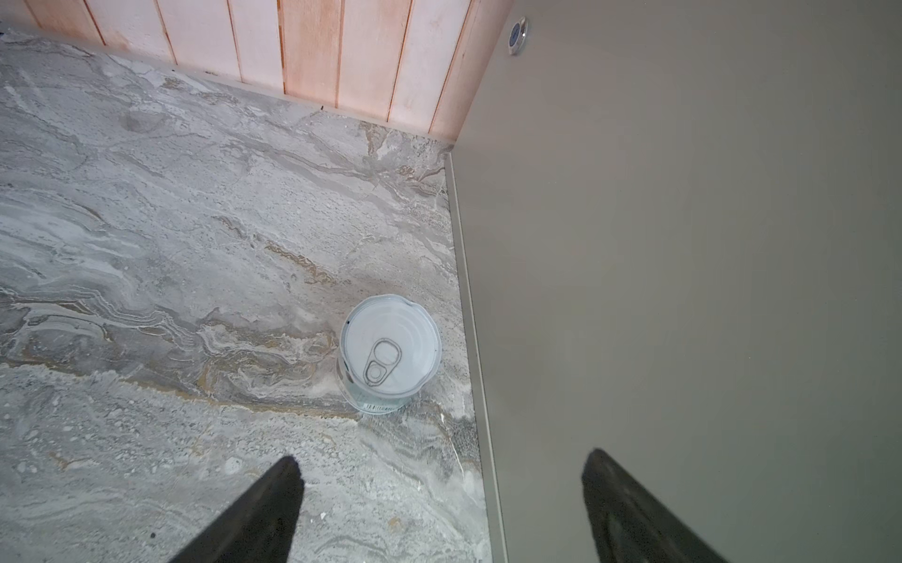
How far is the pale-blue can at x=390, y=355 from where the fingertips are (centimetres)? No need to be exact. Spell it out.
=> fourteen centimetres
